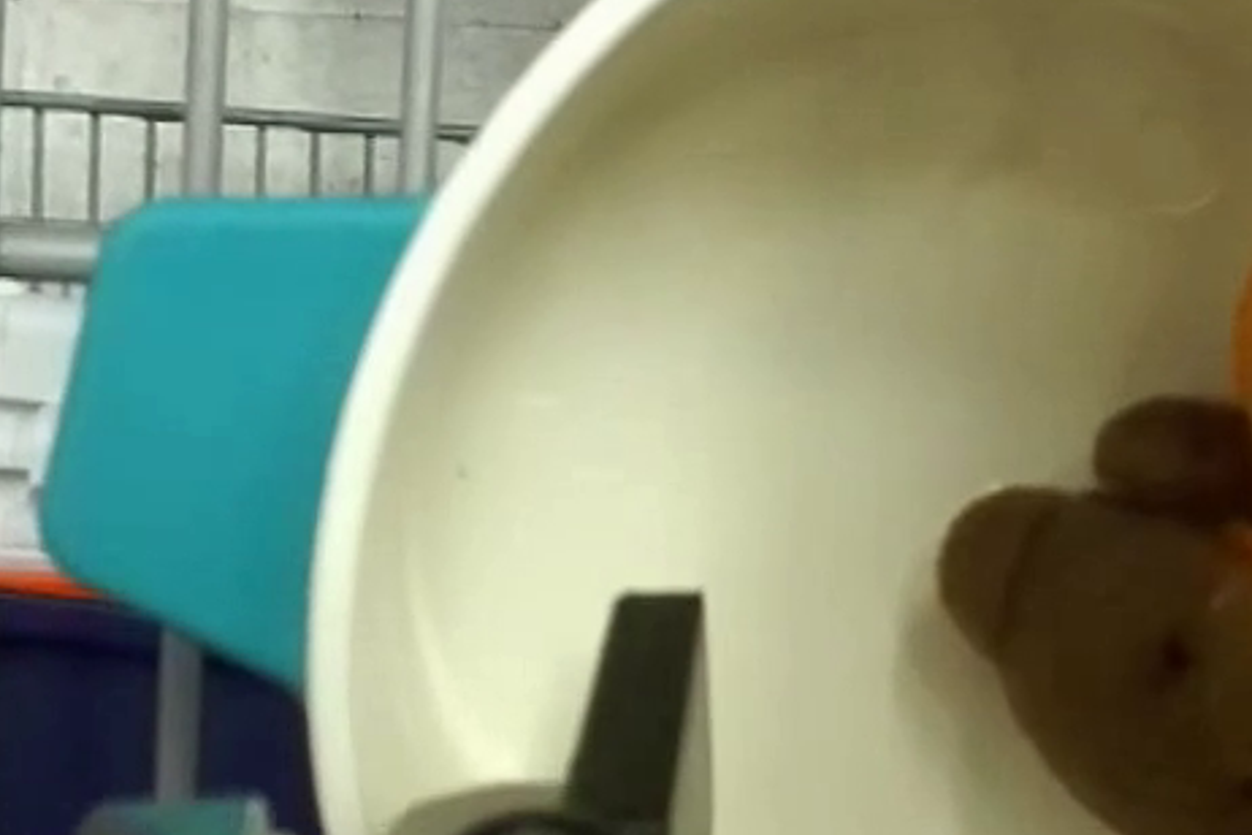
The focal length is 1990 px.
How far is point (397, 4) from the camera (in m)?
0.877
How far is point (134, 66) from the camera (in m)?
0.860
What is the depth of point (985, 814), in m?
0.186
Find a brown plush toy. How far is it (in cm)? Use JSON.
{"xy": [1201, 698], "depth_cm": 17.4}
